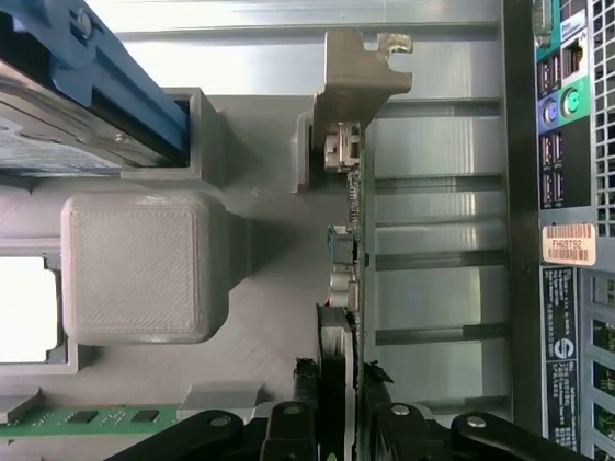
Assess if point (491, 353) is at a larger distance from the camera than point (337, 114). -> yes
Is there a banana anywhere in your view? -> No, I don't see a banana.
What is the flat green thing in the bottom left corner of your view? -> A green circuit board with black chips
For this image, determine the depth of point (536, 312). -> roughly 0.211 m
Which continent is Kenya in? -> Kenya is in Africa.
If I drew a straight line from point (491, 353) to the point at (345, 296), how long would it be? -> roughly 0.120 m
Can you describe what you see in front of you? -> I'm looking down at a grey work surface with computer parts in holders and a ridged metal panel beside them. My black gripper is at the bottom, around an upright circuit card with a metal bracket. A computer's back panel with coloured ports is on the right.
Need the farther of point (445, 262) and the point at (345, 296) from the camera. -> point (445, 262)
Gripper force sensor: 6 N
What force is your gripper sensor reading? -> My gripper force sensor reads 6 N.
